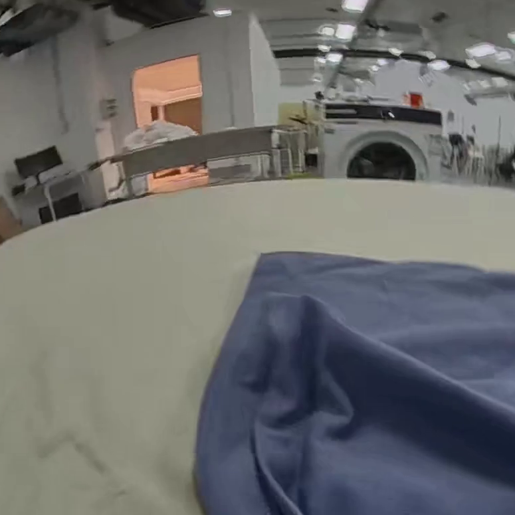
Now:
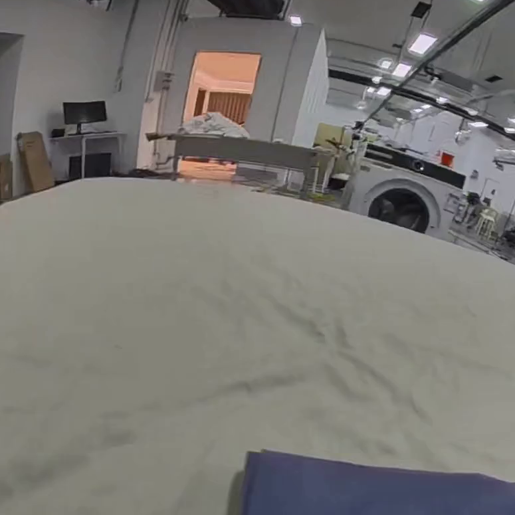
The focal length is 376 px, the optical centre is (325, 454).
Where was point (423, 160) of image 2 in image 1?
[390, 106]
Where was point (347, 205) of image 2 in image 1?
[322, 173]
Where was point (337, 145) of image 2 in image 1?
[303, 121]
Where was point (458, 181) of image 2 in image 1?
[434, 119]
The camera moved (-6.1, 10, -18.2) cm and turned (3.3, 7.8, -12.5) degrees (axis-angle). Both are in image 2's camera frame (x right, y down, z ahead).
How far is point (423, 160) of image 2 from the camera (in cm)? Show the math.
Same point in image 1: (390, 106)
Lens distortion: too large to triangulate
Depth ≈ 157.4 cm
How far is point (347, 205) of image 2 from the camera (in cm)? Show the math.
Same point in image 1: (322, 173)
Lens distortion: too large to triangulate
Depth ≈ 179.5 cm
